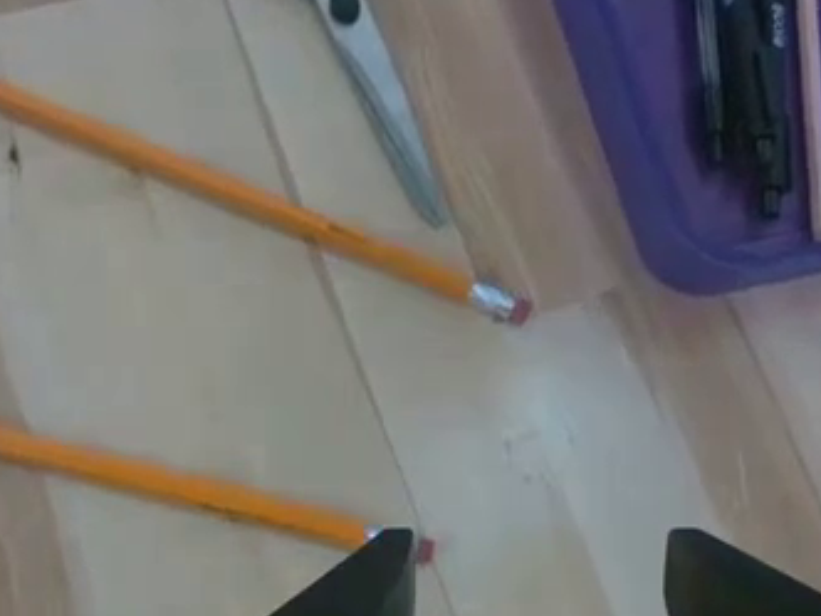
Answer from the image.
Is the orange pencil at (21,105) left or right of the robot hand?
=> left
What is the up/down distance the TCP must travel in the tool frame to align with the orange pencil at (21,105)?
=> up: 61 millimeters
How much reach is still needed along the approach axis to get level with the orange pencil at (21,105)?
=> 162 millimeters
